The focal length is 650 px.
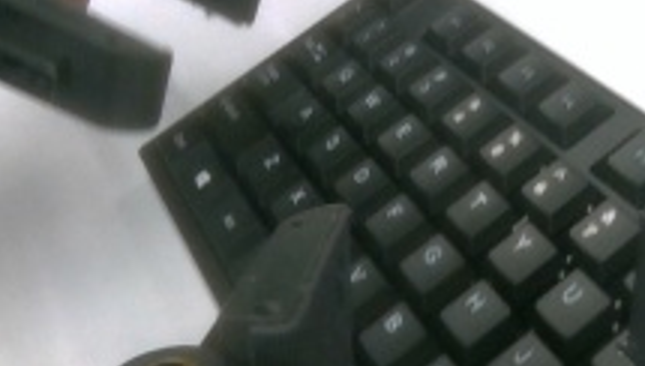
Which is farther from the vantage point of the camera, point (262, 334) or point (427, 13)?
point (427, 13)

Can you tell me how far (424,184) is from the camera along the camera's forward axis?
184mm

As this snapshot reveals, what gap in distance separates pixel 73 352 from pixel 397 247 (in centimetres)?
11.7

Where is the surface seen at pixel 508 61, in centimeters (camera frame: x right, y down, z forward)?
(5.9, -3.9, 20.1)

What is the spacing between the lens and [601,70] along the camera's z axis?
8.32 inches

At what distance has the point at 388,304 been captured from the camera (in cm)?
16.6

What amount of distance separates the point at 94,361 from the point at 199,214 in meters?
0.06

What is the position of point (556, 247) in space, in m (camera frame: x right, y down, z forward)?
(0.060, 0.016, 0.160)

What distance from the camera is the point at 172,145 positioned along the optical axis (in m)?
0.24

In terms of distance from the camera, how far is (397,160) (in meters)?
0.19

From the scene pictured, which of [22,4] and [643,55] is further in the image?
[643,55]

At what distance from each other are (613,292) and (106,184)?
197mm

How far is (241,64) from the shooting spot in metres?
0.28

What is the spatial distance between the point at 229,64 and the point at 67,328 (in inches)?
4.79

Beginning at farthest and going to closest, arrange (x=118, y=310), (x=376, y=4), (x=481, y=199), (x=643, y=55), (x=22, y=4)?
(x=376, y=4), (x=118, y=310), (x=643, y=55), (x=481, y=199), (x=22, y=4)

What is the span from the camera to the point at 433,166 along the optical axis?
0.19 meters

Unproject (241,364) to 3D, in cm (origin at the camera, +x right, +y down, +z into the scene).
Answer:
(-0.9, 2.1, 7.6)

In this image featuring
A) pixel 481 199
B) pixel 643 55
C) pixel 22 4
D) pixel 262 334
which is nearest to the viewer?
pixel 262 334

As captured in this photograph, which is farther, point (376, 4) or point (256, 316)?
point (376, 4)

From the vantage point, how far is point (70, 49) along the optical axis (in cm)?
14.8

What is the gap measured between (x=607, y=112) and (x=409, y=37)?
78 millimetres

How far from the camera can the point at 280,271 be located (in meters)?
0.09

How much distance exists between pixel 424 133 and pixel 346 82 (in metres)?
0.04
